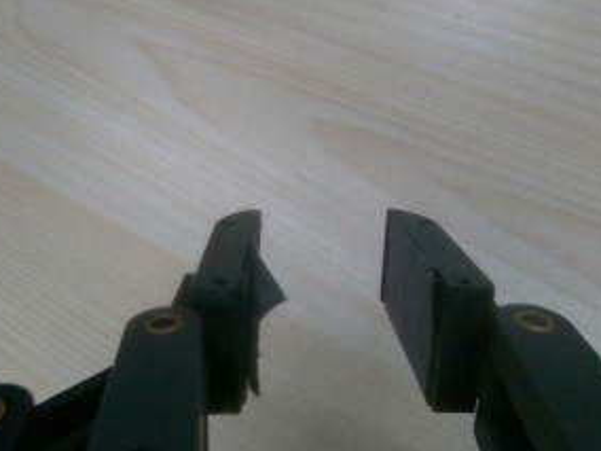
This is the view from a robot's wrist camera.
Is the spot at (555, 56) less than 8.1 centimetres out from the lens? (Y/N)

N

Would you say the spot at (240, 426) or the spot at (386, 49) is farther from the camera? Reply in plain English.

I'd go with the spot at (386, 49).

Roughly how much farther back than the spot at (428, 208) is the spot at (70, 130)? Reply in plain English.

Estimated 2.5 centimetres.

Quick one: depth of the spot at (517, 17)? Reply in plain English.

I'd say 17.2 centimetres.

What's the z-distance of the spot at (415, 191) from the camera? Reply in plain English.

Approximately 15.5 centimetres.

